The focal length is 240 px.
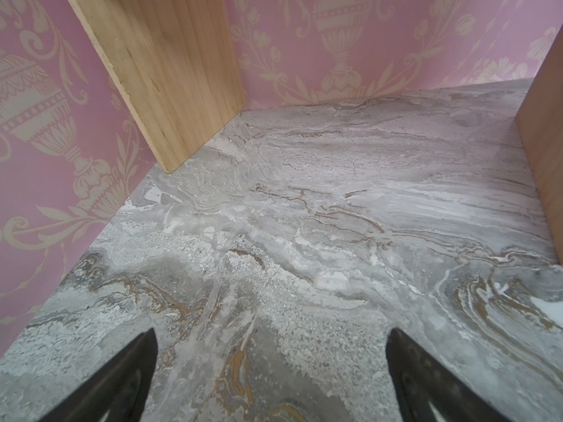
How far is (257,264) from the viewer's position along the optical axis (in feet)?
0.650

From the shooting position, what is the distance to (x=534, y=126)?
0.750 ft

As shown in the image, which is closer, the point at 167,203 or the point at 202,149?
the point at 167,203

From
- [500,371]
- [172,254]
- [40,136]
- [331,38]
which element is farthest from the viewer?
[331,38]

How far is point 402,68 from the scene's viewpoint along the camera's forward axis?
377mm

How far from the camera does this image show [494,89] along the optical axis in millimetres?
329

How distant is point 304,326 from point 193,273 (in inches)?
4.04

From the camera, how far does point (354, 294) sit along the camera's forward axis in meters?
0.171

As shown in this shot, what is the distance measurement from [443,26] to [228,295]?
43.2 cm

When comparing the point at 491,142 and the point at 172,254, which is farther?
the point at 491,142

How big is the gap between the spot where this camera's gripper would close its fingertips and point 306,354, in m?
0.067

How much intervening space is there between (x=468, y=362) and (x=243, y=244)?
0.166 metres

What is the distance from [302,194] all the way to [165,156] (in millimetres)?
187

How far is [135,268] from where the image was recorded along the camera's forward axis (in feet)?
0.702

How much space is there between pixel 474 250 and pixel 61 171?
42.6cm

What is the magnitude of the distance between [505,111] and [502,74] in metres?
0.132

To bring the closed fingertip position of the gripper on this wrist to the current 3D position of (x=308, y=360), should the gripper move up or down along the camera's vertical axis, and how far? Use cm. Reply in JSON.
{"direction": "down", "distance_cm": 3.6}

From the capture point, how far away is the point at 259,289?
18.3 centimetres

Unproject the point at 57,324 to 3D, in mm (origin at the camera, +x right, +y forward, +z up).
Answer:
(-183, 186, -87)

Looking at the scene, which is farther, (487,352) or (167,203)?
(167,203)

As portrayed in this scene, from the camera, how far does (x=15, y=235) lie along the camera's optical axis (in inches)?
9.17

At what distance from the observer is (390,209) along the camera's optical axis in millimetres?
217

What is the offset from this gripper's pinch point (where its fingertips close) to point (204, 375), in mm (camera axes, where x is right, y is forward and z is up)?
(-43, 53, -47)

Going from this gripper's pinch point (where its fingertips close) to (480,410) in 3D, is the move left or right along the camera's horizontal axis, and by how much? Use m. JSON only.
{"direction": "right", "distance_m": 0.054}

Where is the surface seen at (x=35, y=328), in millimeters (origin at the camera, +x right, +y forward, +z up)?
(-203, 186, -90)

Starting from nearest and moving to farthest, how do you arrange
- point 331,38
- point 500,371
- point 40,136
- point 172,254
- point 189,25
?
point 500,371, point 172,254, point 40,136, point 189,25, point 331,38

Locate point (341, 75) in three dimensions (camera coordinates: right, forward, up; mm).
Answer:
(97, 393, 209)
